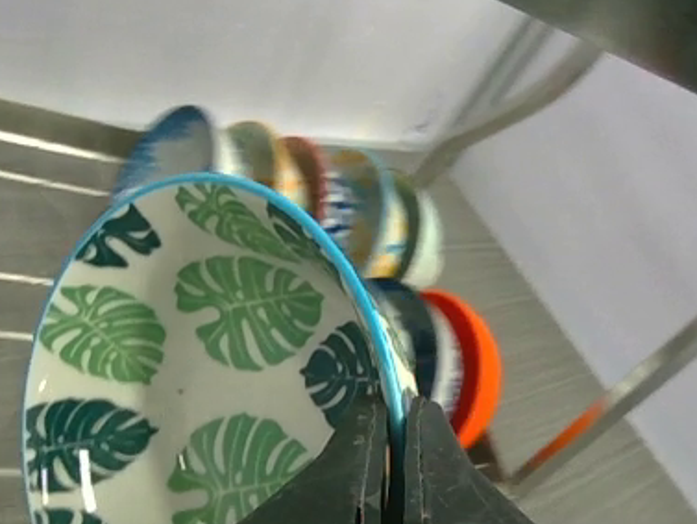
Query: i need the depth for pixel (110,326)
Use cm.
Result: 19.1
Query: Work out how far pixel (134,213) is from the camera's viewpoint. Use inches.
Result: 7.0
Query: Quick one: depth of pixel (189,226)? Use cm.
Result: 17.6
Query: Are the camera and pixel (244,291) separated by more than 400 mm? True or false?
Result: False.
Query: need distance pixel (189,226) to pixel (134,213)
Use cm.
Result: 1.4
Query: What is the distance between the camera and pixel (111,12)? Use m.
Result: 0.571
